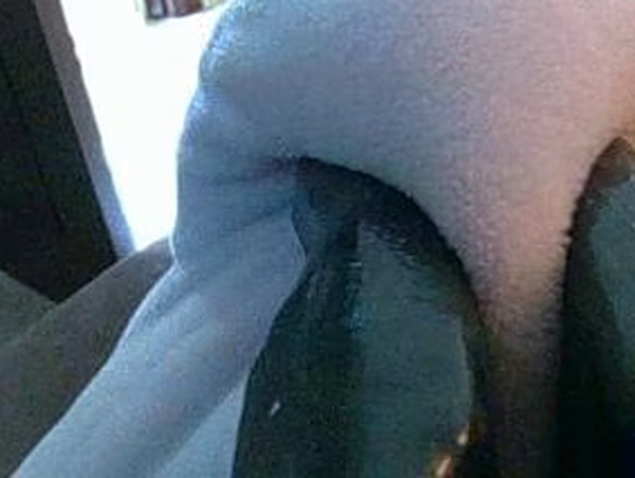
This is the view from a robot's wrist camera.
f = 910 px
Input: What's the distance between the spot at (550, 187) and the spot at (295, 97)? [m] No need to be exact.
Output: Close to 0.03 m.
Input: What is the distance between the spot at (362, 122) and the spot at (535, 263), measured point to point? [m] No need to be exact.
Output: That's roughly 0.02 m.
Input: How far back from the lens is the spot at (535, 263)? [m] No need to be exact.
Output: The depth is 0.07 m.
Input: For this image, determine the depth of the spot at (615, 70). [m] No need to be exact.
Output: The spot at (615, 70) sits about 0.08 m away.
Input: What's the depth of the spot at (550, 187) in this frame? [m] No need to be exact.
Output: Depth: 0.07 m.
